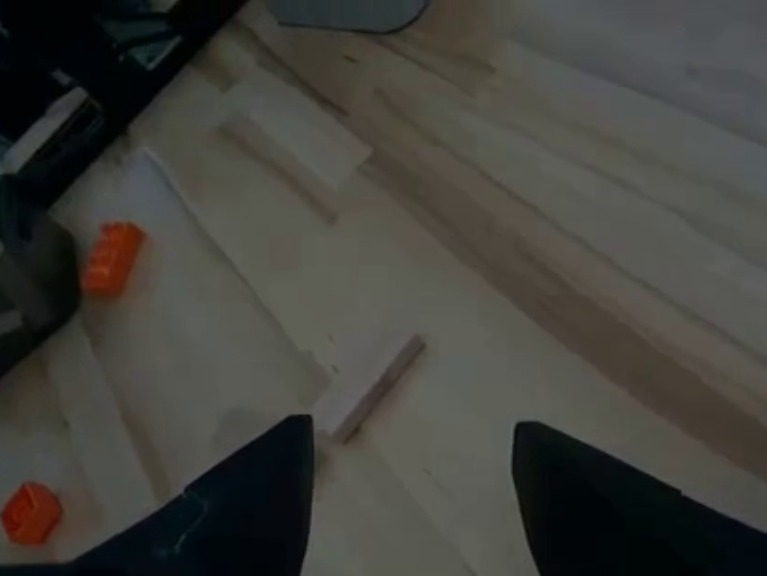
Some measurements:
Operator: The wooden block @ x=351, y=396, left or right of the fingertips, and how much?
Robot: 0.018 meters left
